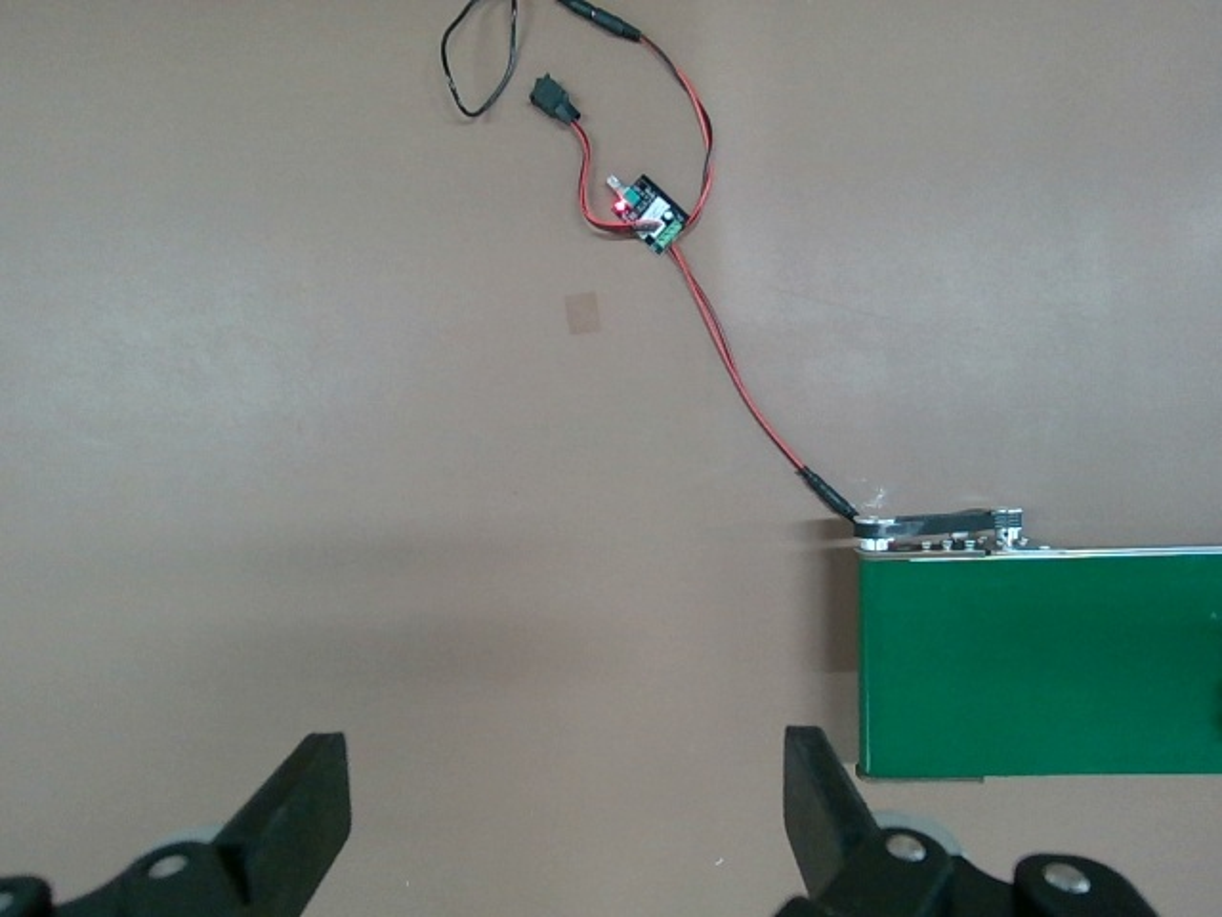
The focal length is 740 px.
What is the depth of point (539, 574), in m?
0.568
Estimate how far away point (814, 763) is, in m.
0.131
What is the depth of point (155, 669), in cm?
58.6
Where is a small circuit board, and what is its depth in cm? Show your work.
Location: (642, 201)
Edges: (616, 178), (675, 237)
Size in pixels = √((675 − 616)² + (237 − 178)²) = 83 px
Real size ≈ 6.3 cm
Depth = focal length × real size / size in pixels = 740 × 6.3 / 83 = 56.2 cm
